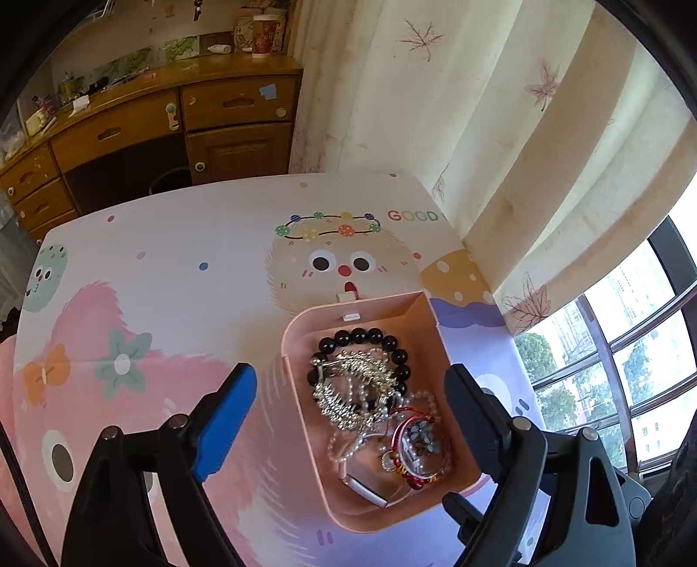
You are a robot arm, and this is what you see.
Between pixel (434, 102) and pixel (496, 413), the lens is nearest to pixel (496, 413).
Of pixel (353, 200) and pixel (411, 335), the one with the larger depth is pixel (353, 200).
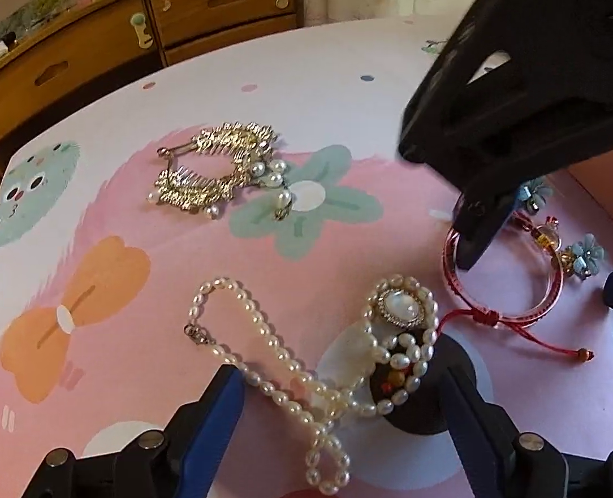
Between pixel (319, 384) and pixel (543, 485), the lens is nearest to pixel (543, 485).
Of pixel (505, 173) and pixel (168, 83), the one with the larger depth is pixel (168, 83).
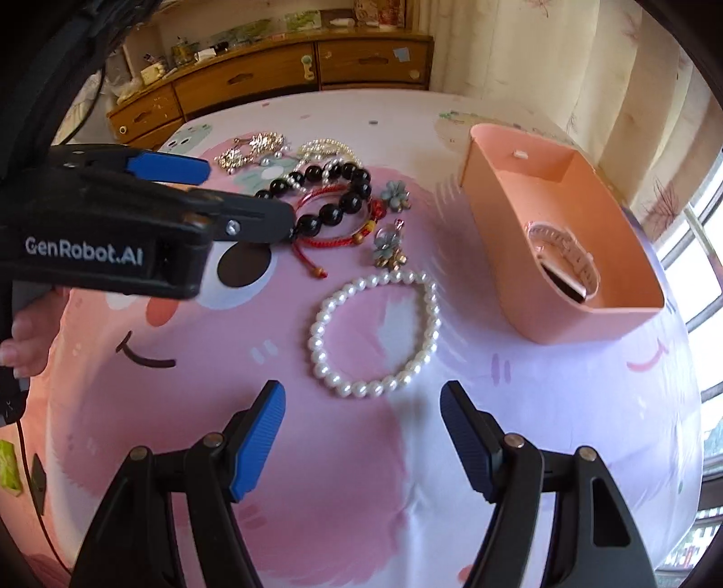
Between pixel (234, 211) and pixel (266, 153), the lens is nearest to pixel (234, 211).
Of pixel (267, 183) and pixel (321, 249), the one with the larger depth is pixel (267, 183).
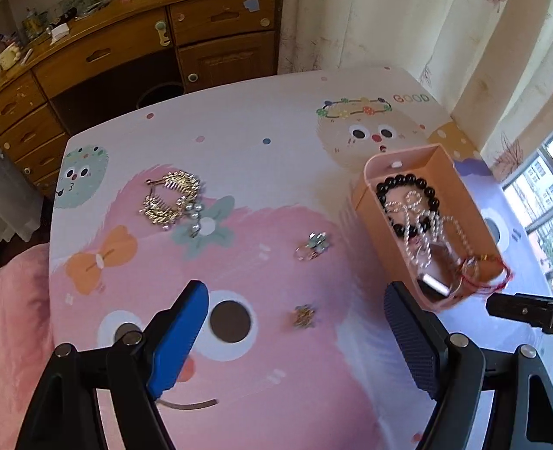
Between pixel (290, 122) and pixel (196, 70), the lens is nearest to pixel (290, 122).
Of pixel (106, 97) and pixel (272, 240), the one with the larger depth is pixel (106, 97).
